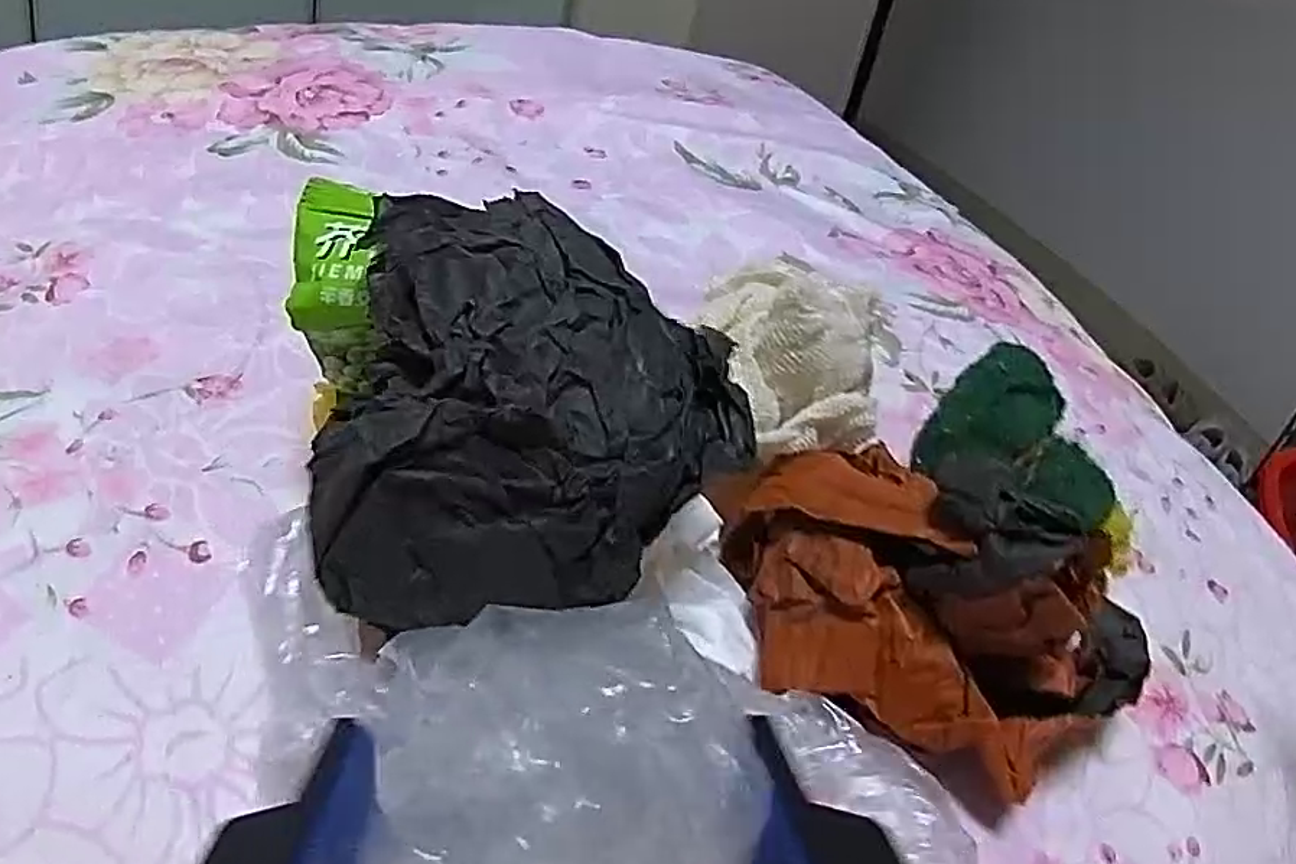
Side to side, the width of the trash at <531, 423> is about 6.6 cm.
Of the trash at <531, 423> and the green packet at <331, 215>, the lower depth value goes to the trash.
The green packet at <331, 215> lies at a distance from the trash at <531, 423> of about 8.1 cm.
